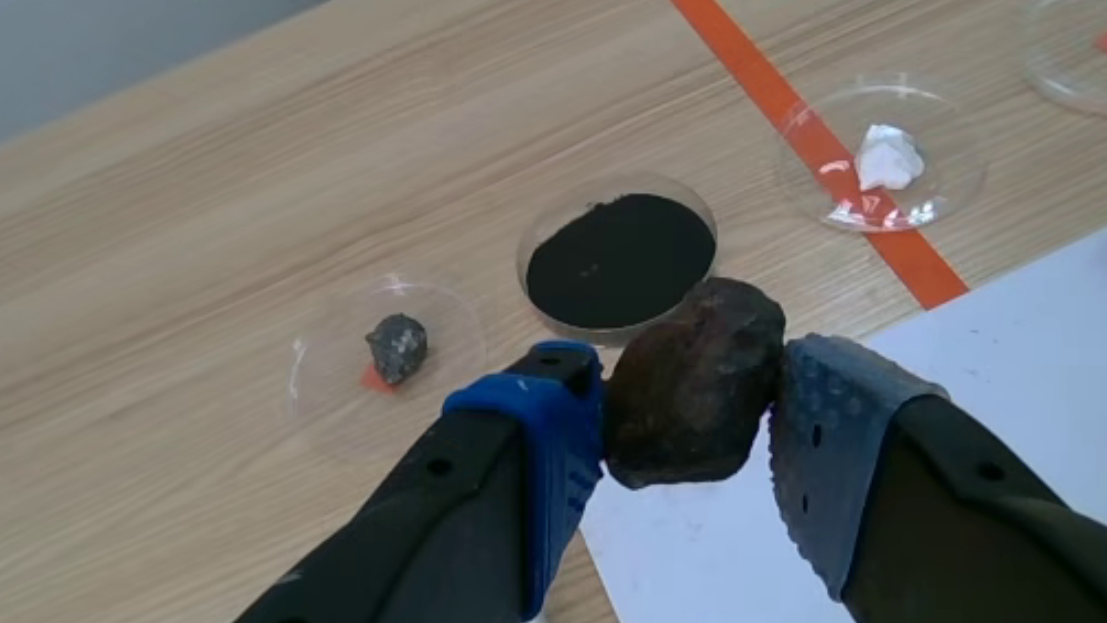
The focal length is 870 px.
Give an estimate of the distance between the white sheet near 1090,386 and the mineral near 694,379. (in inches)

9.2 in

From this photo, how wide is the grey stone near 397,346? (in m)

0.027 m

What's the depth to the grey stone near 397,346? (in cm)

36.2 cm

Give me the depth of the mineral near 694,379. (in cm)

14.3 cm

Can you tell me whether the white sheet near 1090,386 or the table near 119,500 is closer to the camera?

The white sheet

